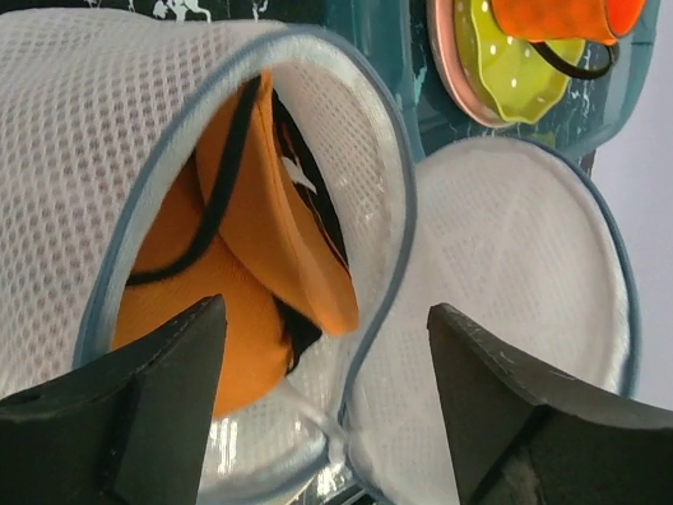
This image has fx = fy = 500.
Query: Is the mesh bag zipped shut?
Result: No, the mesh bag is open.
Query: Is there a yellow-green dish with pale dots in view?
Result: Yes, on the teal tray.
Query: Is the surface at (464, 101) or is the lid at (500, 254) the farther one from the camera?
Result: The surface at (464, 101).
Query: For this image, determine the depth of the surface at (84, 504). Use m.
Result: 0.064 m.
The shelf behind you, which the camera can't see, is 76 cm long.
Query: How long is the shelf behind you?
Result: 76 cm
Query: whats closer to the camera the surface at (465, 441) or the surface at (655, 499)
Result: The surface at (655, 499).
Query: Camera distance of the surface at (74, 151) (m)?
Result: 0.122 m.
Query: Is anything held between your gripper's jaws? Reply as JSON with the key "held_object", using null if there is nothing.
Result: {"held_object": null}
